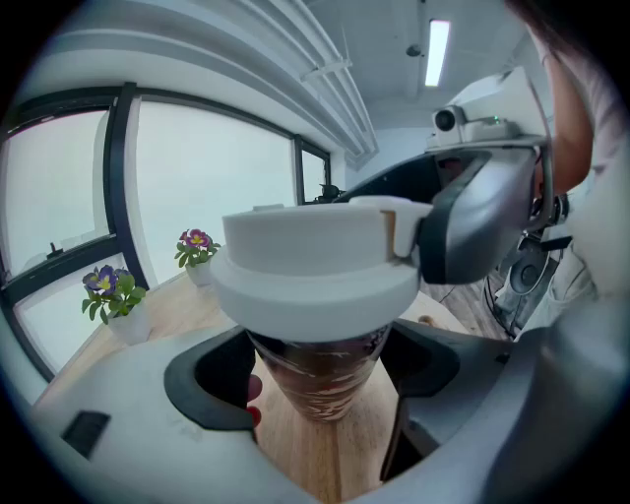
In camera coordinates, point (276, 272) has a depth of 0.06 m.
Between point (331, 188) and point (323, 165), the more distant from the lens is point (323, 165).
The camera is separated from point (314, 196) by 2.13 m.
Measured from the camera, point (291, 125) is 1.28 m away.
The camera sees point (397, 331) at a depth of 0.09 m.
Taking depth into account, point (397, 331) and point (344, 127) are 2.46 m apart.
